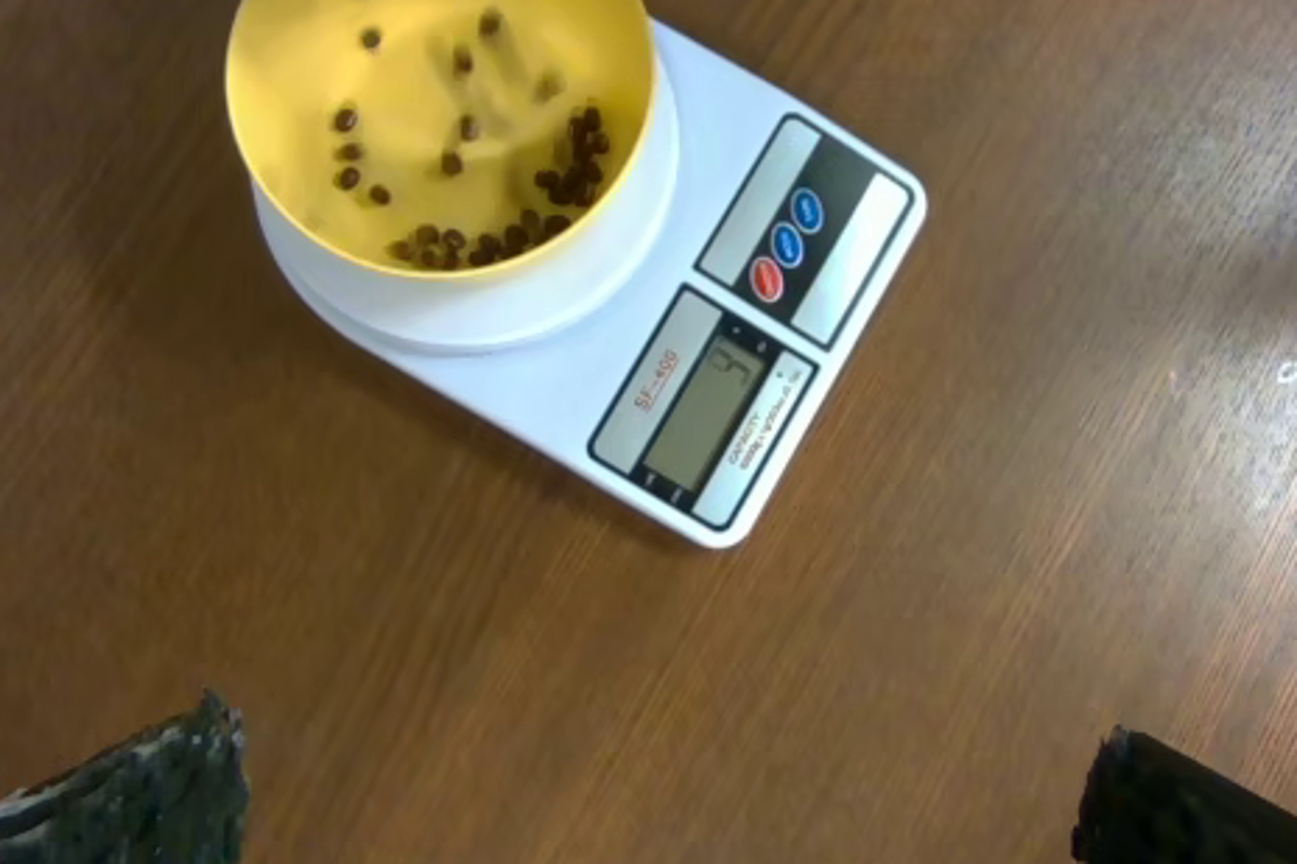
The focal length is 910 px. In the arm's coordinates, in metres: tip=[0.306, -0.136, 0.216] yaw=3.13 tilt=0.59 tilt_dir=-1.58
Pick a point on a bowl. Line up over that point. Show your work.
Bowl: pixel (443, 68)
Spot straight below the gripper: (673, 636)
Offset right in the picture ~ -0.078 m
Offset up in the picture ~ 0.186 m
Picture right, in the arm's axes = (cos(yaw), sin(yaw)) = (cos(3.13), sin(3.13)) = (-1.000, 0.012)
Picture up, in the arm's axes = (-sin(yaw), cos(yaw)) = (-0.012, -1.000)
Move = offset right * picture right + offset up * picture up = -0.078 * (-1.000, 0.012) + 0.186 * (-0.012, -1.000) = (0.076, -0.187) m
Target = tip + move = (0.306, -0.136) + (0.076, -0.187) = (0.382, -0.323) m
Length of the move = sqrt(0.076**2 + (-0.187)**2) = 0.202 m
Already lined up (within 0.02 m)? 0.202 >= 0.02, so no
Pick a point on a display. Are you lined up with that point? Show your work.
Display: pixel (728, 370)
Spot straight below the gripper: (673, 636)
Offset right in the picture ~ 0.018 m
Offset up in the picture ~ 0.091 m
Picture right, in the arm's axes = (cos(yaw), sin(yaw)) = (cos(3.13), sin(3.13)) = (-1.000, 0.012)
Picture up, in the arm's axes = (-sin(yaw), cos(yaw)) = (-0.012, -1.000)
Move = offset right * picture right + offset up * picture up = 0.018 * (-1.000, 0.012) + 0.091 * (-0.012, -1.000) = (-0.019, -0.091) m
Target = tip + move = (0.306, -0.136) + (-0.019, -0.091) = (0.287, -0.227) m
Length of the move = sqrt((-0.019)**2 + (-0.091)**2) = 0.093 m
Lined up (within 0.02 m)? 0.093 >= 0.02, so no
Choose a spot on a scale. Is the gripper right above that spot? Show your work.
Scale: pixel (649, 356)
Spot straight below the gripper: (673, 636)
Offset right in the picture ~ -0.009 m
Offset up in the picture ~ 0.095 m
Picture right, in the arm's axes = (cos(yaw), sin(yaw)) = (cos(3.13), sin(3.13)) = (-1.000, 0.012)
Picture up, in the arm's axes = (-sin(yaw), cos(yaw)) = (-0.012, -1.000)
Move = offset right * picture right + offset up * picture up = -0.009 * (-1.000, 0.012) + 0.095 * (-0.012, -1.000) = (0.008, -0.095) m
Target = tip + move = (0.306, -0.136) + (0.008, -0.095) = (0.314, -0.231) m
Length of the move = sqrt(0.008**2 + (-0.095)**2) = 0.095 m
Lined up (within 0.02 m)? 0.095 >= 0.02, so no
